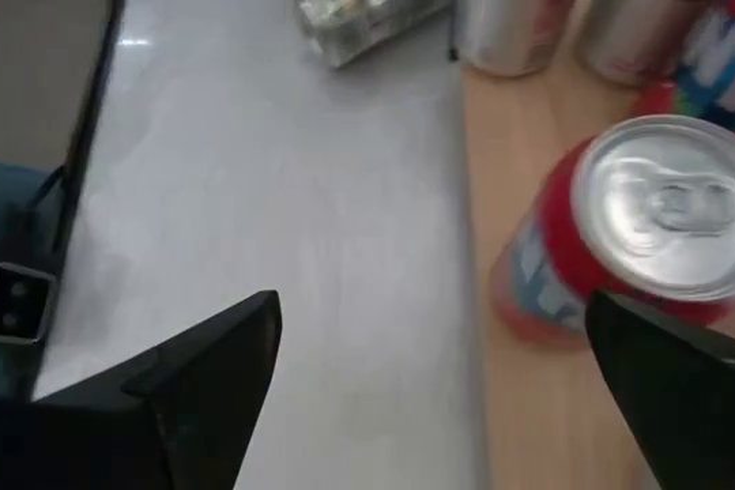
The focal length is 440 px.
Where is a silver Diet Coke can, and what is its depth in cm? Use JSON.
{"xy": [511, 27], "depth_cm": 22.9}
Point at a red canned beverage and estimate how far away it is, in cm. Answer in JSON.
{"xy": [656, 225], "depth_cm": 11.4}
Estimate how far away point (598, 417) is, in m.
0.21
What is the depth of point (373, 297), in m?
0.28
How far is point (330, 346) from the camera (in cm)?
27.5
